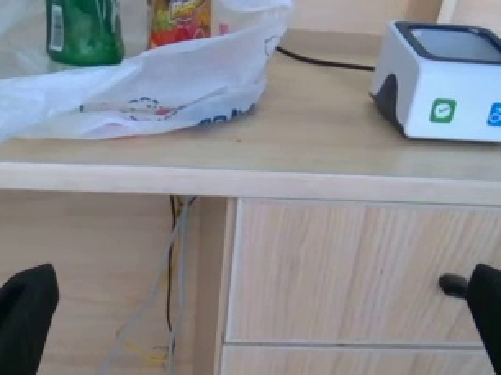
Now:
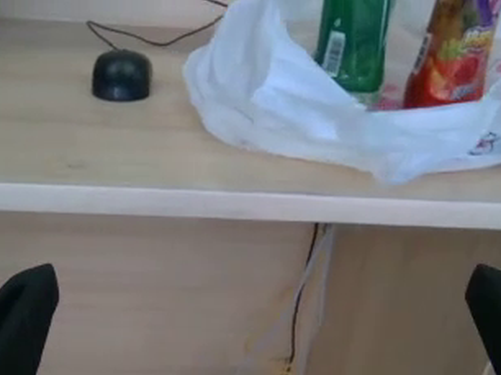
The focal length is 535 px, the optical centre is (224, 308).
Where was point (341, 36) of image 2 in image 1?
[59, 10]
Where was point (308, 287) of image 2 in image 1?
[173, 274]
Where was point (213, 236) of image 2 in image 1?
[72, 223]
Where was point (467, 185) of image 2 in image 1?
[116, 149]
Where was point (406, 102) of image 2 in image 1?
hidden
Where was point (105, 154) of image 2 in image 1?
out of view
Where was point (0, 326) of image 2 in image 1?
on the gripper
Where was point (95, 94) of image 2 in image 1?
out of view
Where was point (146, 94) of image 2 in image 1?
out of view
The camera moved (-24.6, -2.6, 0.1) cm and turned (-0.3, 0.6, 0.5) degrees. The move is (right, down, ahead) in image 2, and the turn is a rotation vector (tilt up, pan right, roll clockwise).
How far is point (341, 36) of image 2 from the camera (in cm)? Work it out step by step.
In image 1: (59, 10)
Lens distortion: too large to triangulate
Estimated depth ≈ 44.2 cm
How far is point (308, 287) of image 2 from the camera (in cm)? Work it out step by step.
In image 1: (173, 274)
Lens distortion: small
With the camera's turn undone = (173, 274) rotated by (0.3, -0.6, -0.5) degrees = (167, 272)
Disparity in x = 167 − 308 = -141 px
Pixels from centre = 167 − 224 = -57 px
Depth = (focal length × move right − pixels from centre × move ahead) / disparity = (535 × (-24.6) − (-57) × 0.1) / (-141) = (-13161 − (-5.7)) / (-141) = -13155.3 / (-141) = 93.3 cm
